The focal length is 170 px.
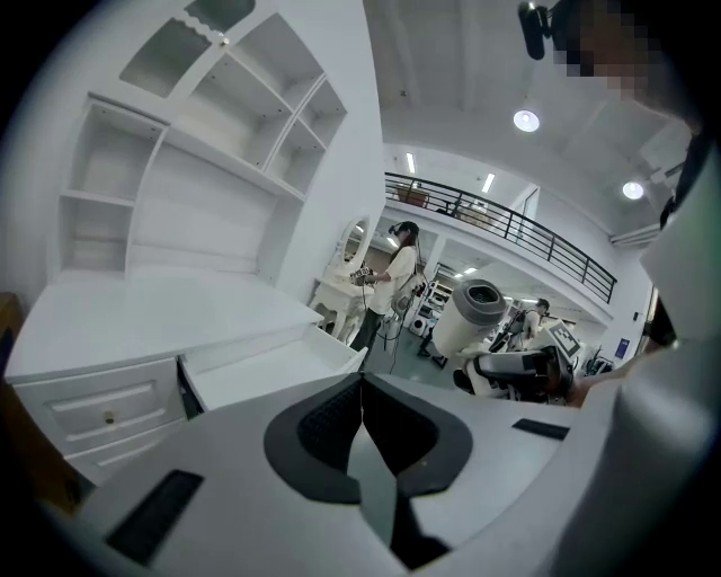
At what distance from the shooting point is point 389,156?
4719 millimetres

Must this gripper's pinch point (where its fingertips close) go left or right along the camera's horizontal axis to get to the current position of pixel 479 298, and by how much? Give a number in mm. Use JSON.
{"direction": "right", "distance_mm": 145}

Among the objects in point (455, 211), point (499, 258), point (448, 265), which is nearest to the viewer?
point (499, 258)

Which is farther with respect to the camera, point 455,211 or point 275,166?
point 455,211

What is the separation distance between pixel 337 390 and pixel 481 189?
252.29 inches

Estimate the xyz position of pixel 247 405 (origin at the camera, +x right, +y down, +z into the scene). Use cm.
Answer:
(-5.2, 5.4, 6.1)

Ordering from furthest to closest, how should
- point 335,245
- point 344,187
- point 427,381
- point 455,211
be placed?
point 455,211
point 427,381
point 335,245
point 344,187

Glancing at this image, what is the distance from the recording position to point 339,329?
1584 mm

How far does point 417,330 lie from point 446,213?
2976 millimetres

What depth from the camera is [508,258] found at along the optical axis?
3.043m

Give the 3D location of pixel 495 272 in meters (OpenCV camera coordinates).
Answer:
(3.829, -0.477, 4.062)

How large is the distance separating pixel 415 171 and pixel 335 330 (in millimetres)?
5750

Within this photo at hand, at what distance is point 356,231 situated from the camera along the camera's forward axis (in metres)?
2.081

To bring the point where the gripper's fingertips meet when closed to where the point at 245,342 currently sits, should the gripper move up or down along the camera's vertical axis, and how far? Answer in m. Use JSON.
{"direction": "down", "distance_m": 0.112}

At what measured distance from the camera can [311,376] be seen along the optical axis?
572mm

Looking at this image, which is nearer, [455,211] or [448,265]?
[455,211]

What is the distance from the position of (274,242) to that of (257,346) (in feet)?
2.047

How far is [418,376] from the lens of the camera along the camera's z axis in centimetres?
205.9

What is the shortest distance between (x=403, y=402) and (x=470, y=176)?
620.1 cm

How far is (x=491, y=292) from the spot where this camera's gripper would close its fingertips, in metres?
0.189

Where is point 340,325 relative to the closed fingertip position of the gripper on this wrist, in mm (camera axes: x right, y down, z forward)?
(-187, 288, 1465)

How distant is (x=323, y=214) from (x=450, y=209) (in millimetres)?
3775

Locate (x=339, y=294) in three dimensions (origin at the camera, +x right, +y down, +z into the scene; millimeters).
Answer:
(-188, 54, 1572)

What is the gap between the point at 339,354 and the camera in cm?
72.0

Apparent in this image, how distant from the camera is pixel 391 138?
3.823m

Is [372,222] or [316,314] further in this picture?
[372,222]

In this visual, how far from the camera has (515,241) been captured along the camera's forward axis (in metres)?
3.141
